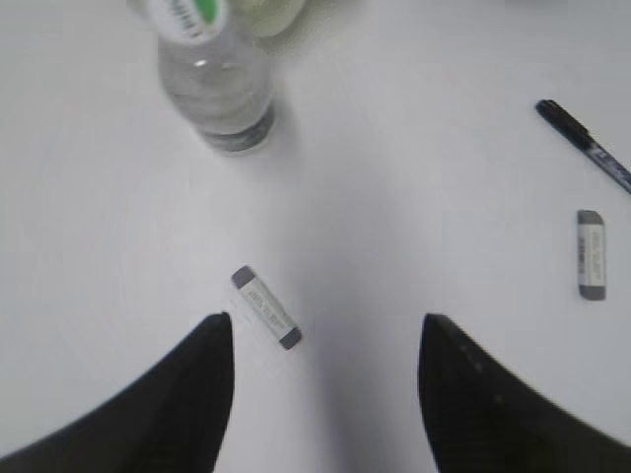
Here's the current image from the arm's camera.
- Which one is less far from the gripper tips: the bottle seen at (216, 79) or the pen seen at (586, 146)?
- The bottle
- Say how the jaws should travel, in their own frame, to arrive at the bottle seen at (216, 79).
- 49 mm to the left, 52 mm up, 133 mm forward
